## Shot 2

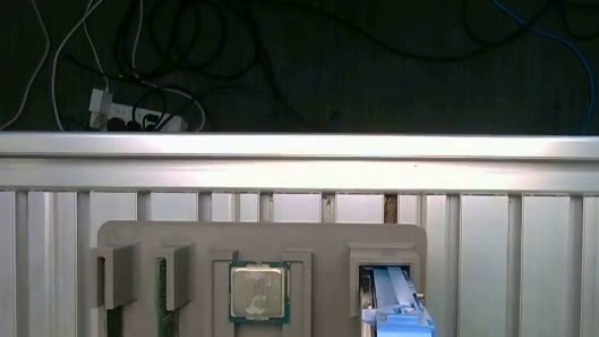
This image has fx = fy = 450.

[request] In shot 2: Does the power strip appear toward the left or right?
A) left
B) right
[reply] A
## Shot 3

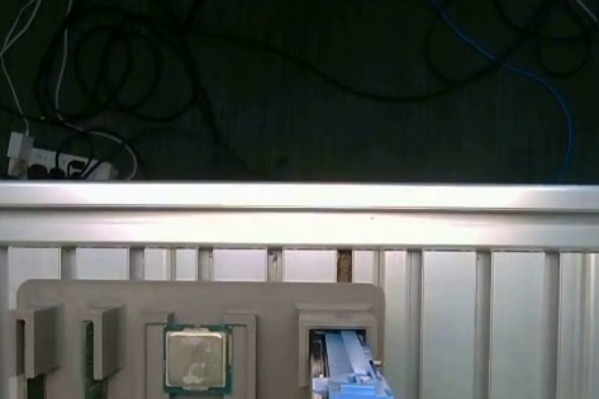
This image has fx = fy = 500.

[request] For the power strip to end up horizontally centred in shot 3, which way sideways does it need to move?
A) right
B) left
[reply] A
